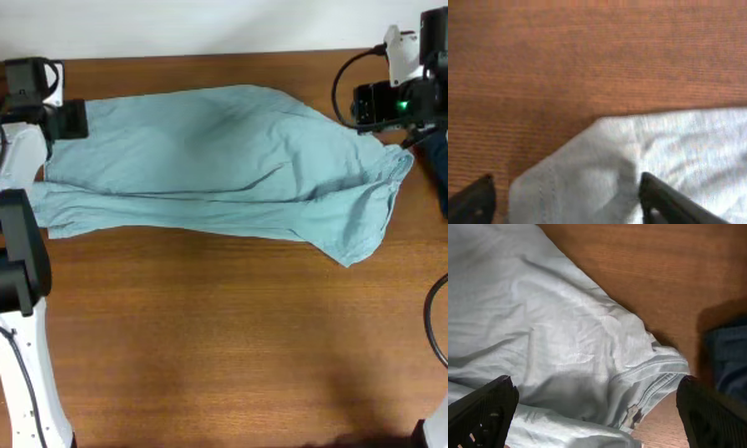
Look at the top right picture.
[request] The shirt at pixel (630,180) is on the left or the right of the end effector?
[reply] Confirmed: right.
